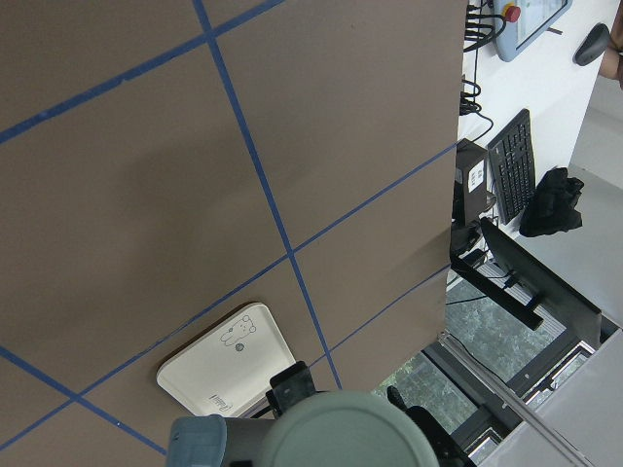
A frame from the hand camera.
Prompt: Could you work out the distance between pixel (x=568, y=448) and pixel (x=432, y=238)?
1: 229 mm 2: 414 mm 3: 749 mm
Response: 3

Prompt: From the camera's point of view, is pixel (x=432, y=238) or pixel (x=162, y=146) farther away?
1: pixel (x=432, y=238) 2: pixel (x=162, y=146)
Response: 1

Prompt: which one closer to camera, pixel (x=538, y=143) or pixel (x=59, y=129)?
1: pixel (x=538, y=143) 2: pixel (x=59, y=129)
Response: 2

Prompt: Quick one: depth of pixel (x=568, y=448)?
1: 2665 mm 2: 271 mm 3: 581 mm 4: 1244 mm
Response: 4

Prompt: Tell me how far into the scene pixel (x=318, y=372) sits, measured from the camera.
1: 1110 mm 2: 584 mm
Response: 1

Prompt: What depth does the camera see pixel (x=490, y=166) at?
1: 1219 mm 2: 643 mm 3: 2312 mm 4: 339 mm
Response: 1

